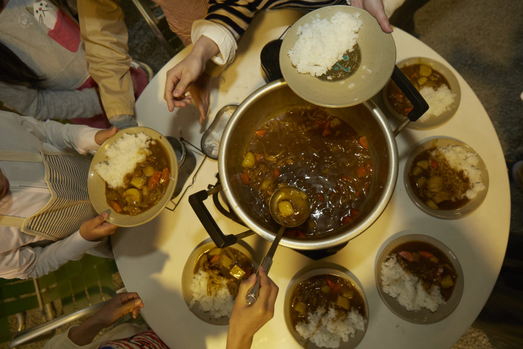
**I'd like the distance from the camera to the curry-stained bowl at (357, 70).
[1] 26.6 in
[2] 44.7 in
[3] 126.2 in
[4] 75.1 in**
[1]

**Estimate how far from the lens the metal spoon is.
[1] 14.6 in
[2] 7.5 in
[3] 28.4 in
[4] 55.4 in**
[3]

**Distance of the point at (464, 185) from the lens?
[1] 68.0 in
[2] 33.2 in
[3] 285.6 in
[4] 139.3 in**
[2]

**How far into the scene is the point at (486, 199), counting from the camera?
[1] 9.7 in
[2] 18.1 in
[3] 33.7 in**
[3]

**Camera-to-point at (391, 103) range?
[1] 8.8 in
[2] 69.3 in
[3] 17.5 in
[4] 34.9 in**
[4]

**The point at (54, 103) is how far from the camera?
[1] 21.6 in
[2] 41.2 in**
[2]

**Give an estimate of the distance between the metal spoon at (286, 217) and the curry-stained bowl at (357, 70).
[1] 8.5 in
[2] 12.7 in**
[2]

